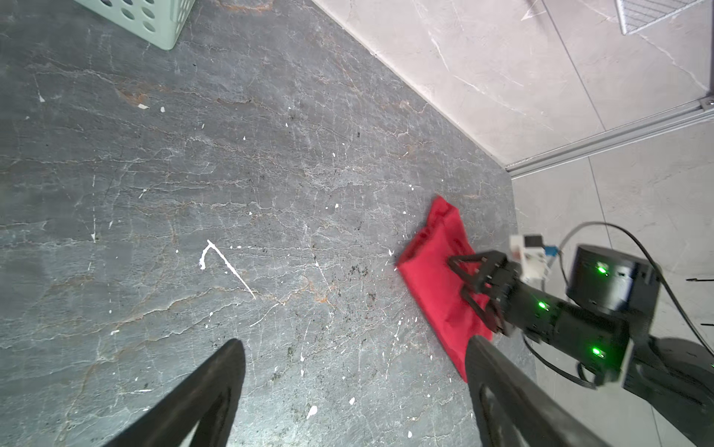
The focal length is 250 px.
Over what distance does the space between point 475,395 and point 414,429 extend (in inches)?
12.98

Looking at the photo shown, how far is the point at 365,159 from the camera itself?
1.278 ft

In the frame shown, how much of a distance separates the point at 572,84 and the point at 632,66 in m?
0.085

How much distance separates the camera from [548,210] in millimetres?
708

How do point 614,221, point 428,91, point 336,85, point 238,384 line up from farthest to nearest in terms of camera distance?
point 614,221, point 428,91, point 336,85, point 238,384

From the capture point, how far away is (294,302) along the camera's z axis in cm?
27.3

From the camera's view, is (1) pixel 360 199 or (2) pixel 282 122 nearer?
(2) pixel 282 122

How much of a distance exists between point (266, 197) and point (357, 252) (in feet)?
0.445

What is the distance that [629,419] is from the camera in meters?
0.520

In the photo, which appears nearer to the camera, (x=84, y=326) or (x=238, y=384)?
(x=238, y=384)

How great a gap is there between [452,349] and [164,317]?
0.383 meters

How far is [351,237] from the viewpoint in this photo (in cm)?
33.9

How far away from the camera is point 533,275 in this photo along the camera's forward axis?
1.182 ft

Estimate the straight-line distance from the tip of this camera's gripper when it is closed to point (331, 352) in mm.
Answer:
219

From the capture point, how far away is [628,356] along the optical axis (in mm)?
256

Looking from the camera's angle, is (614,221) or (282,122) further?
(614,221)

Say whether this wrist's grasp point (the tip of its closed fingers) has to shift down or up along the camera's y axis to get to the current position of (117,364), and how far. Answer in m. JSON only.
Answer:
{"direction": "down", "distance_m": 0.052}

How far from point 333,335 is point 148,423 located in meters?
0.248

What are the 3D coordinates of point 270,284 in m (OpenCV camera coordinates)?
(-0.090, 0.069, 0.261)

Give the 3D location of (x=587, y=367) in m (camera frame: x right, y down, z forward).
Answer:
(0.260, 0.161, 0.282)

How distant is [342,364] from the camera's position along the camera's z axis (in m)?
0.292

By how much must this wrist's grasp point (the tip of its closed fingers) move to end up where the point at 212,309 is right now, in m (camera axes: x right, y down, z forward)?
(-0.129, 0.030, 0.131)

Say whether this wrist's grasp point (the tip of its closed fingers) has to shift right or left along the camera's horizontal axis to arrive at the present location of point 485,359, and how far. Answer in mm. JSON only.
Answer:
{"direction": "right", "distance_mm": 42}

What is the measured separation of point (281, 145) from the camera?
0.304 m

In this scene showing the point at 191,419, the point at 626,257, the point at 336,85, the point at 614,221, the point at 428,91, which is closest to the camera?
the point at 191,419

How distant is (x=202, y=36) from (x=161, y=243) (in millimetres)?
212

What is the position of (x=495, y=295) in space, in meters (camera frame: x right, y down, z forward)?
(0.189, 0.104, 0.341)
